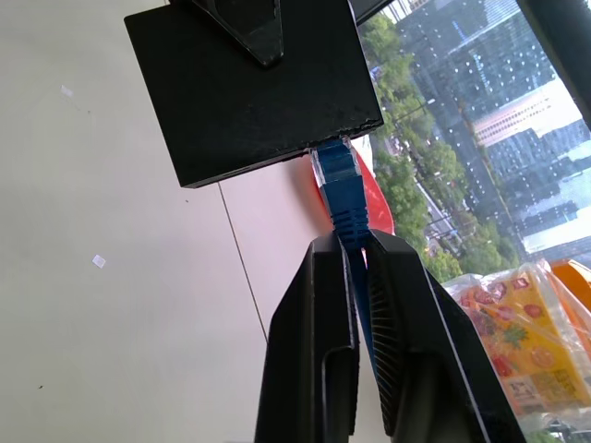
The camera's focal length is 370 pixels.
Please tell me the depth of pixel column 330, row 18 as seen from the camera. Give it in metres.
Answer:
Depth: 0.098 metres.
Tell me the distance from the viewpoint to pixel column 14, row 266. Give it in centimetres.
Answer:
That's 15.2 centimetres.
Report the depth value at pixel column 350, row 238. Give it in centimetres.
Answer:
9.4 centimetres or so.
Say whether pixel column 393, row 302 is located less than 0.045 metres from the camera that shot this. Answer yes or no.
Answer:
No
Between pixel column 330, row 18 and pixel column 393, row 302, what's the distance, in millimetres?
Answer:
About 77 millimetres apart.
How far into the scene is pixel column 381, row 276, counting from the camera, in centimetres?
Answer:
Maybe 7.4 centimetres.
